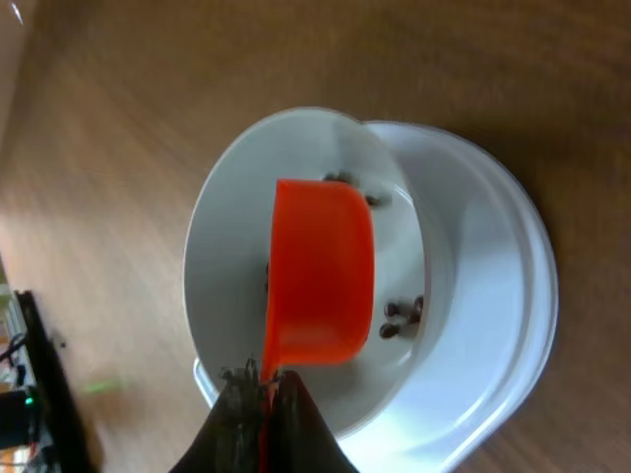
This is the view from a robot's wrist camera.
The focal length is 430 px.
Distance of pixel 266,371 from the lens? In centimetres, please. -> approximately 9.7 cm
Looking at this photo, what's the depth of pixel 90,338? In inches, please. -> approximately 17.5 in
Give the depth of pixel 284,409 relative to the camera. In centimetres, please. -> approximately 7.3 cm
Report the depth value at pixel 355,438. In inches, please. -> approximately 7.7 in
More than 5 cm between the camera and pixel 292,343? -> yes
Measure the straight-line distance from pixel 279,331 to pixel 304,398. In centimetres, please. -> approximately 3.0 cm
